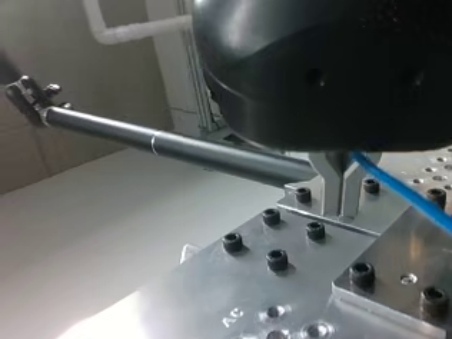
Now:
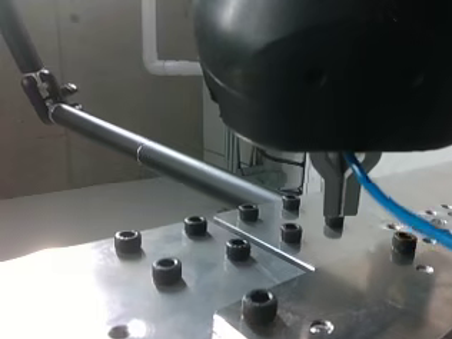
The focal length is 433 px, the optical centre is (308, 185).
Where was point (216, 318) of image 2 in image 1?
[334, 287]
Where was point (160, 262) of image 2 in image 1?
[272, 255]
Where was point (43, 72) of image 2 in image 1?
[24, 78]
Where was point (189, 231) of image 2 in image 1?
[268, 222]
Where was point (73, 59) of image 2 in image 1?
[15, 43]
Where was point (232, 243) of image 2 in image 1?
[311, 227]
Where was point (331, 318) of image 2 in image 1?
[410, 270]
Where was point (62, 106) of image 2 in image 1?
[53, 109]
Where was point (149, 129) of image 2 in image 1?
[111, 100]
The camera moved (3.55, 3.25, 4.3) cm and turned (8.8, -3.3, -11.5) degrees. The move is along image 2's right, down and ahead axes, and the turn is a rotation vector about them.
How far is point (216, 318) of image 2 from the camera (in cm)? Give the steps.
Same point in image 1: (334, 287)
Lens distortion: small
With the camera's turn undone = (334, 287) rotated by (-8.8, 3.3, 11.5) degrees = (332, 367)
Parallax in x = 332 - 216 = 116 px
Pixels from centre = 332 - 308 = 24 px
Depth = (focal length * move right - pixels from centre * move ahead) / parallax = (433 * 3.55 - 24 * 4.3) / 116 = (1537.15 - 103.2) / 116 = 1433.95 / 116 = 12.4 cm
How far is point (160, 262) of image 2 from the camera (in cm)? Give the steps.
Same point in image 1: (272, 255)
Lens distortion: small
With the camera's turn undone = (272, 255) rotated by (-8.8, 3.3, 11.5) degrees = (276, 318)
Parallax in x = 276 - 160 = 116 px
Pixels from centre = 276 - 308 = -32 px
Depth = (focal length * move right - pixels from centre * move ahead) / parallax = (433 * 3.55 - (-32) * 4.3) / 116 = (1537.15 - (-137.6)) / 116 = 1674.75 / 116 = 14.4 cm
